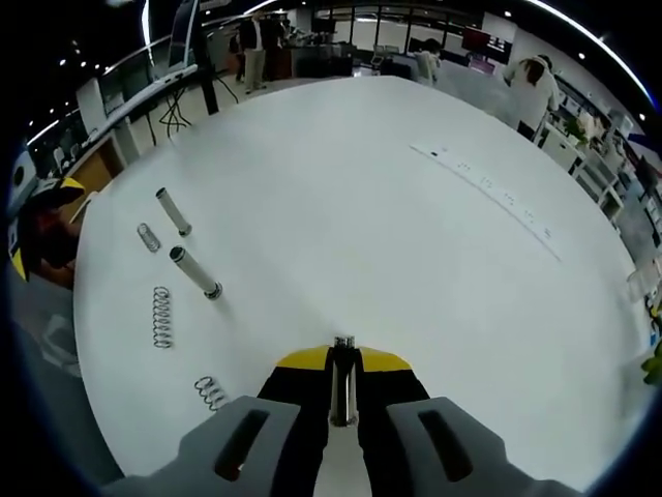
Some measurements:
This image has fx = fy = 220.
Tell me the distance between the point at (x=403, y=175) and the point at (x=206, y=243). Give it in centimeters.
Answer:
About 23.6 centimeters apart.
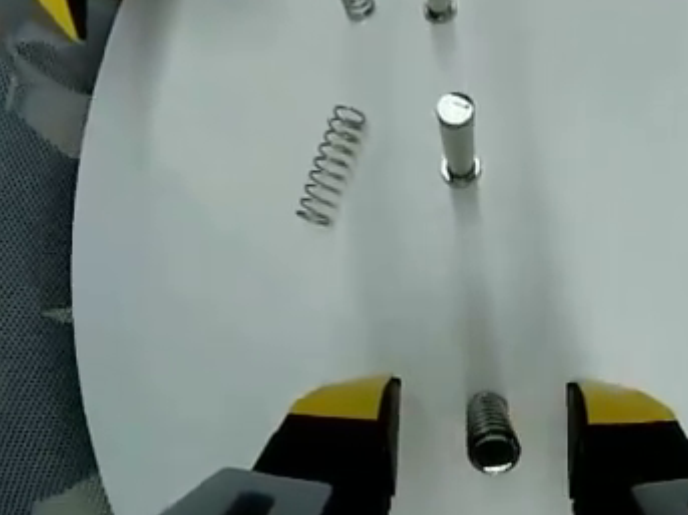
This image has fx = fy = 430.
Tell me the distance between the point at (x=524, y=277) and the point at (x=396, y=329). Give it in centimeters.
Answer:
About 5.7 centimeters apart.
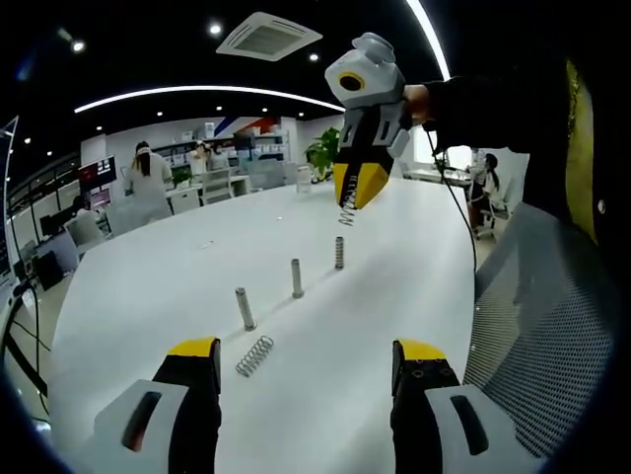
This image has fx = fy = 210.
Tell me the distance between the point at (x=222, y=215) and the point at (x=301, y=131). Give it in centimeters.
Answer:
About 685.6 centimeters apart.
